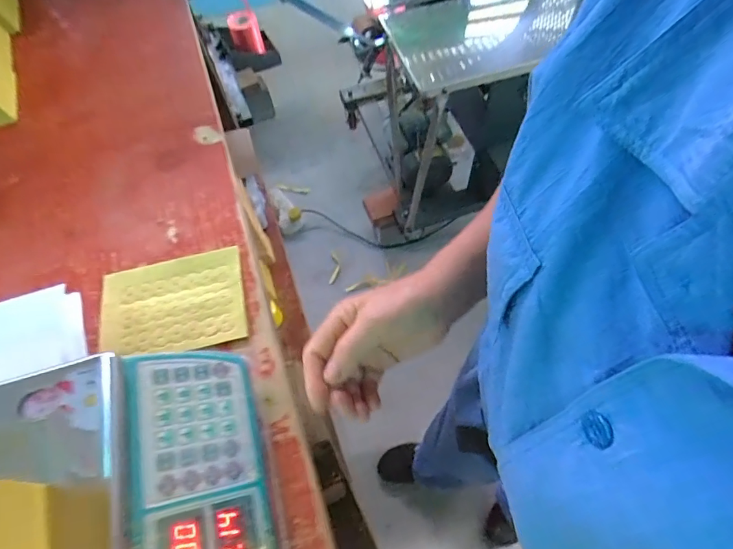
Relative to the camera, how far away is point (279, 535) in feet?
1.252

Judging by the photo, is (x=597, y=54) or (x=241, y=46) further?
(x=241, y=46)

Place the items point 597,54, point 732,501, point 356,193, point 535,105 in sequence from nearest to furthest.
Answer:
point 732,501, point 597,54, point 535,105, point 356,193

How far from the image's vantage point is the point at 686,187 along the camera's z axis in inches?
6.60

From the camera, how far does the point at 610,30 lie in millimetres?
213

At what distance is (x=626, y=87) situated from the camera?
7.67 inches

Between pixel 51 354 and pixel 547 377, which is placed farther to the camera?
pixel 51 354

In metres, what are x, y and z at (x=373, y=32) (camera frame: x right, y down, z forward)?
(0.019, -0.662, 1.191)

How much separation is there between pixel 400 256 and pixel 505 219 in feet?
4.175

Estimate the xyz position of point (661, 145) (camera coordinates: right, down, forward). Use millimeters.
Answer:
(125, -55, 186)

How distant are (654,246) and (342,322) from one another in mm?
233

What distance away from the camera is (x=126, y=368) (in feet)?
1.225

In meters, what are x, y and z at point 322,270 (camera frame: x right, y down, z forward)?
(-0.151, -0.013, 1.501)

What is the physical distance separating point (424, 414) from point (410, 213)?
581 mm

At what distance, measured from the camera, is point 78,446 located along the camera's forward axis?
333 mm

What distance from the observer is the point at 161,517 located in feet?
1.085

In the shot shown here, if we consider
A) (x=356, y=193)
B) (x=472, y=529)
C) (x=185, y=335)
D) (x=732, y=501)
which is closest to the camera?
(x=732, y=501)

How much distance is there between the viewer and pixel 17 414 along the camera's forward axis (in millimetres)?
342

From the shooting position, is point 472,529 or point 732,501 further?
point 472,529

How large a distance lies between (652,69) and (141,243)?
53.2cm

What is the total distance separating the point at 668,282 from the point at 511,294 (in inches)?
3.30

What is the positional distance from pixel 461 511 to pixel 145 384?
1.084 m

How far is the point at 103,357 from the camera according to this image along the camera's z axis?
1.189 feet
